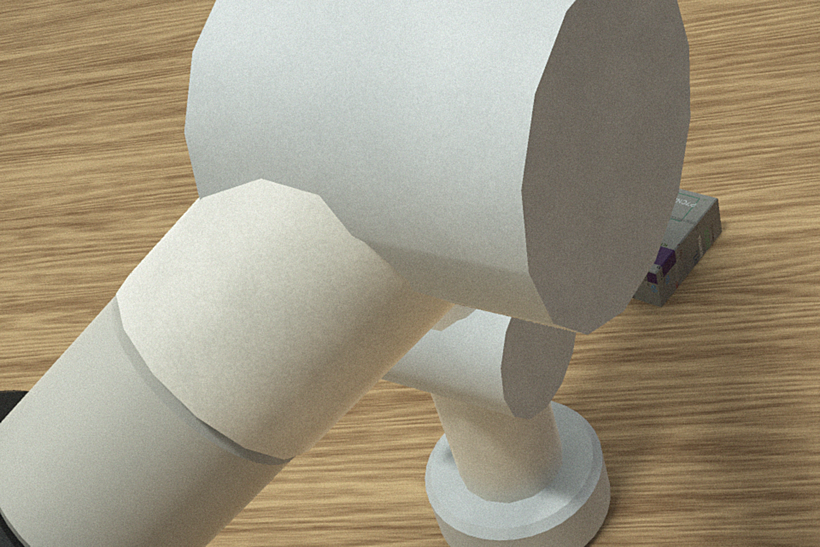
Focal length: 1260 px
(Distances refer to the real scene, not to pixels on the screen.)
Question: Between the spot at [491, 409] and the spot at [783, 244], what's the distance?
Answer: 28.3 cm

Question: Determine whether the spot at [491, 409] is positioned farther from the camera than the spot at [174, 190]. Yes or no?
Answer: No

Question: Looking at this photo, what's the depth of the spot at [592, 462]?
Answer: 61.5 cm

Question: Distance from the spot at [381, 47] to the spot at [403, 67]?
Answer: 0.7 cm

